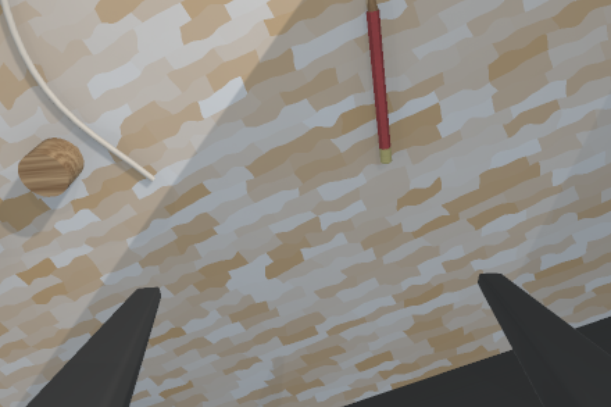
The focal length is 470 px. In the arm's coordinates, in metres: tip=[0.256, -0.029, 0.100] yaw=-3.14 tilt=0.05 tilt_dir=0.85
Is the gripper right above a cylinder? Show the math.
Cylinder: pixel (50, 167)
Where the gripper would land: (306, 97)
Error right in the image ≈ -0.163 m
Error up in the image ≈ -0.035 m
Image right, in the arm's axes = (cos(yaw), sin(yaw)) = (cos(-3.14), sin(-3.14)) = (-1.000, -0.002)
Image up, in the arm's axes = (-sin(yaw), cos(yaw)) = (0.002, -1.000)
Move = error right · image right + error up · image up = -0.163 · (-1.000, -0.002) + (-0.035) · (0.002, -1.000) = (0.163, 0.035) m
Target = tip + move = (0.256, -0.029) + (0.163, 0.035) = (0.419, 0.006) m
Distance to move = √(0.163² + 0.035²) = 0.167 m
Lined up (within 0.02 m)? 0.167 ≥ 0.02, so no
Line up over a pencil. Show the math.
Pencil: pixel (378, 78)
Where the gripper would land: (306, 97)
Error right in the image ≈ 0.045 m
Error up in the image ≈ 0.014 m
Image right, in the arm's axes = (cos(yaw), sin(yaw)) = (cos(-3.14), sin(-3.14)) = (-1.000, -0.002)
Image up, in the arm's axes = (-sin(yaw), cos(yaw)) = (0.002, -1.000)
Move = error right · image right + error up · image up = 0.045 · (-1.000, -0.002) + 0.014 · (0.002, -1.000) = (-0.045, -0.014) m
Target = tip + move = (0.256, -0.029) + (-0.045, -0.014) = (0.211, -0.043) m
Distance to move = √((-0.045)² + (-0.014)²) = 0.047 m
Lined up before the move (within 0.02 m)? 0.047 ≥ 0.02, so no
